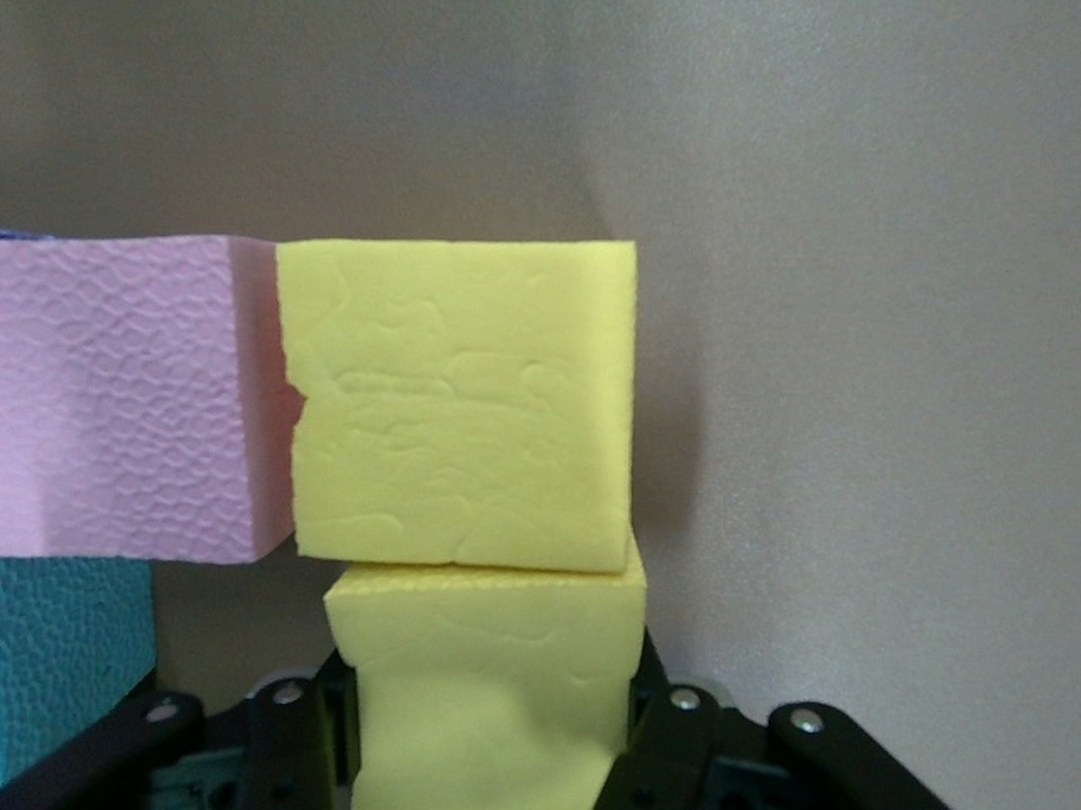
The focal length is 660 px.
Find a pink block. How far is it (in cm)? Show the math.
Pixel: (147, 409)
Edges: (150, 240), (150, 557)
Size in the image = 557 - 240 = 317 px
Physical size: about 5.7 cm
Distance = focal length * physical size / size in the image = 660 * 5.7 / 317 = 11.9 cm
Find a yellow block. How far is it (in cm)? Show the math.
Pixel: (463, 370)
Edges: (306, 404), (631, 407)
Size in the image = sqrt((631 - 306)^2 + (407 - 404)^2) = 325 px
Physical size: about 5.8 cm
Distance = focal length * physical size / size in the image = 660 * 5.8 / 325 = 11.8 cm
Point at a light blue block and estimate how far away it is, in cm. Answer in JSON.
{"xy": [76, 616], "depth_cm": 16.0}
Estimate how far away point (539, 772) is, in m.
0.13
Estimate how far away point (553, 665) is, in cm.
12.0
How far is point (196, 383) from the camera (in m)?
0.12
